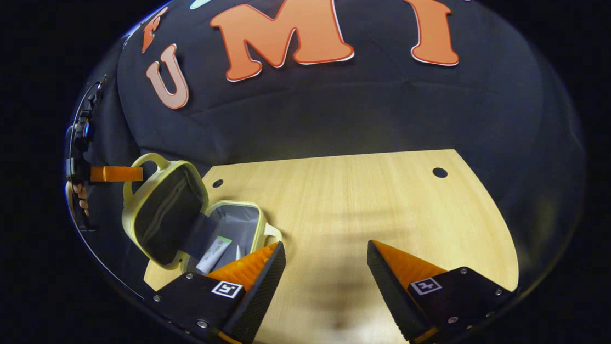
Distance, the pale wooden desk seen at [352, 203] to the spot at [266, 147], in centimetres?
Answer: 39.4 cm.
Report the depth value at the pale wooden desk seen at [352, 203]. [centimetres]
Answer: 47.2 cm.
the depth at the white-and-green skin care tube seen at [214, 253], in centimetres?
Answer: 37.4 cm.
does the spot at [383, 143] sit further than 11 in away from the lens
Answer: Yes.
